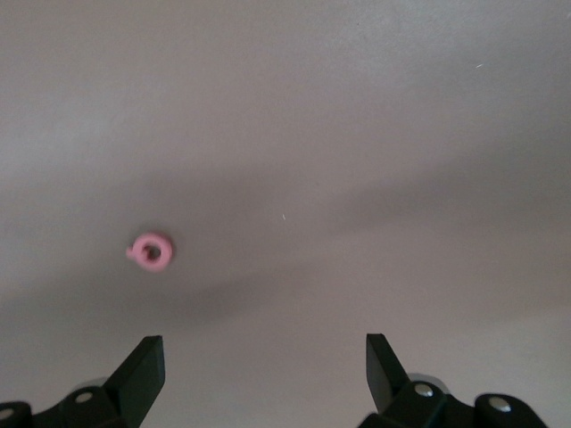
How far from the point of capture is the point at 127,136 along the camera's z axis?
0.281 meters

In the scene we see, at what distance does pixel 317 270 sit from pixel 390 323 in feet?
0.299

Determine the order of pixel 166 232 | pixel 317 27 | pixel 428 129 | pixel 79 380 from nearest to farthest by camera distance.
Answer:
pixel 317 27
pixel 428 129
pixel 166 232
pixel 79 380

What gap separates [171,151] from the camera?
11.17 inches

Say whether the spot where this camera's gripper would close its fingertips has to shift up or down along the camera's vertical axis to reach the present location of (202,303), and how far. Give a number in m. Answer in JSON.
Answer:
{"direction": "down", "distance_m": 0.024}

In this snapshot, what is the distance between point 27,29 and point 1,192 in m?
0.135

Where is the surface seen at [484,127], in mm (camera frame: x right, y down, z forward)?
(159, -71, 276)

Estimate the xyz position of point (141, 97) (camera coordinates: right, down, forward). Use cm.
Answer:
(-11.6, -9.3, 27.2)

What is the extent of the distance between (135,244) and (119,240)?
21mm

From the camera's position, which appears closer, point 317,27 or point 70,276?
point 317,27

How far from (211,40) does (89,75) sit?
100 millimetres

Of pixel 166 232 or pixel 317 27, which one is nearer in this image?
pixel 317 27

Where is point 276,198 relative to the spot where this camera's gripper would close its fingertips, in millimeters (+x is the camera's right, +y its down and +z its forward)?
(1, -74, 131)

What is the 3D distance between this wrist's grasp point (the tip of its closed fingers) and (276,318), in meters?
0.171

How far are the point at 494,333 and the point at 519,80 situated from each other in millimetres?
231

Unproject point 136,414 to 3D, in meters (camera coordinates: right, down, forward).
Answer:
(-0.054, 0.071, 0.122)

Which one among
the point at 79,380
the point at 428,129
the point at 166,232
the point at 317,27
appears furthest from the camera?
the point at 79,380

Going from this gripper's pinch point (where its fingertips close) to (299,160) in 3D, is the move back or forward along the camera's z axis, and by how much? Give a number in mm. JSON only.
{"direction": "forward", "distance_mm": 122}

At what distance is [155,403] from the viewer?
362 millimetres

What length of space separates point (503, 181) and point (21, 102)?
0.400 m

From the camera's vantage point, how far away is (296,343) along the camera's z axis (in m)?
0.339

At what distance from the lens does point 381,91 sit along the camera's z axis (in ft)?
0.883

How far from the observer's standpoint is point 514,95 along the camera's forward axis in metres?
0.269

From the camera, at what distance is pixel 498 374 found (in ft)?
1.142

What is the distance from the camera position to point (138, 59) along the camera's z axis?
0.865 ft

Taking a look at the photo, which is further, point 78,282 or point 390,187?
point 78,282

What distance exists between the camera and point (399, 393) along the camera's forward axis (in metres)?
0.105
